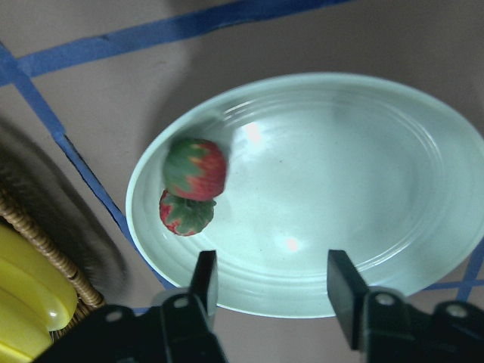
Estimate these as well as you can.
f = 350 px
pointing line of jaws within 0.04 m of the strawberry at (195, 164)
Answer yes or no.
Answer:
No
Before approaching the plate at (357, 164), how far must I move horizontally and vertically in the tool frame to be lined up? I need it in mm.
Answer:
45 mm right / 41 mm up
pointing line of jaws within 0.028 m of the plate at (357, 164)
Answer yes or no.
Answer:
No
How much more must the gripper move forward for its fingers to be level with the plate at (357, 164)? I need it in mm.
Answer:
About 37 mm
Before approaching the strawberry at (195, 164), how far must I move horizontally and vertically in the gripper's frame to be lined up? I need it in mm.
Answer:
37 mm left / 43 mm up
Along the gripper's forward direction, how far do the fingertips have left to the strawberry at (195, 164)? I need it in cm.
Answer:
About 1.8 cm
